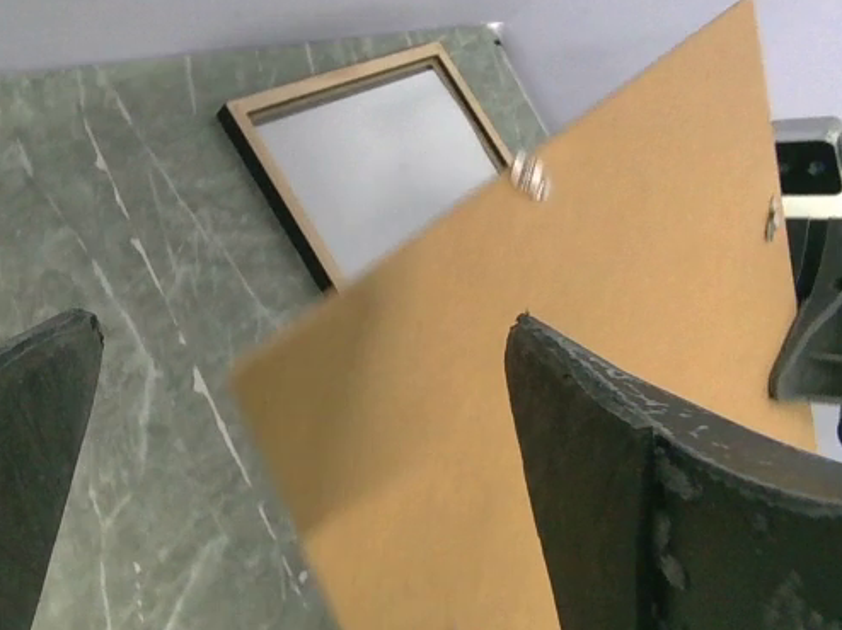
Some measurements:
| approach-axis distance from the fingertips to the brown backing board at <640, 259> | 3.3 inches |
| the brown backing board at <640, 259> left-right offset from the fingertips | right: 4.7 inches |
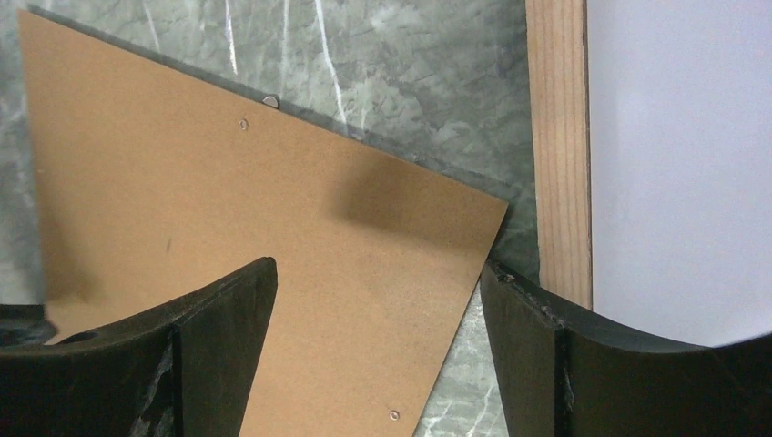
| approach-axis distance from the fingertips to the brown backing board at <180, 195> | 2.6 inches |
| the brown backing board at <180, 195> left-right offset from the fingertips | left: 4.4 inches |
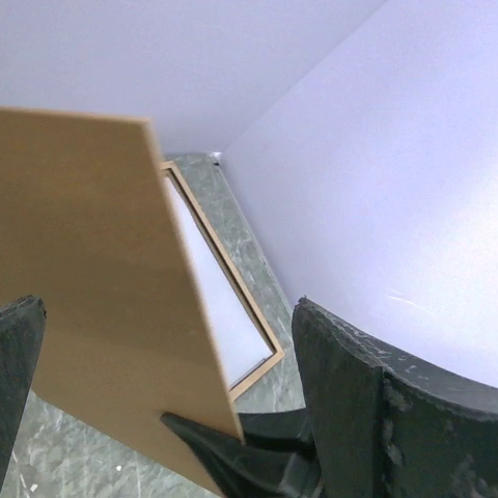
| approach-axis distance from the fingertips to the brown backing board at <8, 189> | 3.0 inches |
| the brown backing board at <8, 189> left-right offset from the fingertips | left: 3.1 inches |
